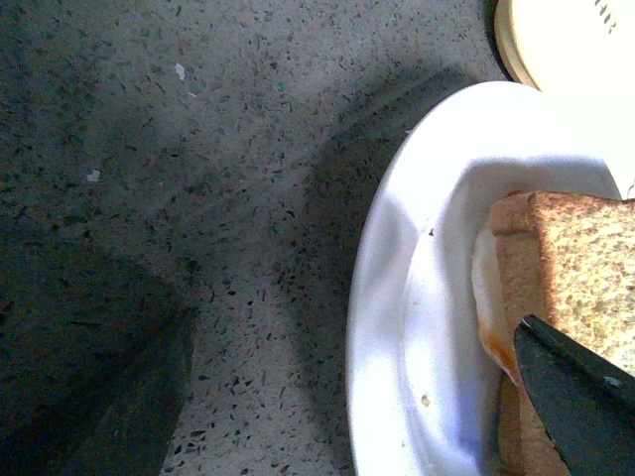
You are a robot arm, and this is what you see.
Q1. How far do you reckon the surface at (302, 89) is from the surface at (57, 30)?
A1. Around 6.7 cm, point to point.

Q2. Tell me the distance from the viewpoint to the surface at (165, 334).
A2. The camera is 9.1 cm from the surface at (165, 334).

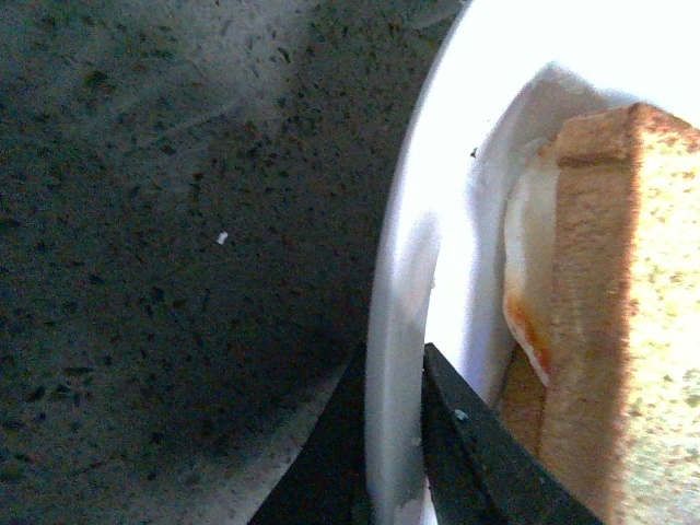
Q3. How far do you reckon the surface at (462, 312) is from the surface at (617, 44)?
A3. Around 8.3 cm, point to point.

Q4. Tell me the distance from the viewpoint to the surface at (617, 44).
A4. The camera is 11.6 cm from the surface at (617, 44).

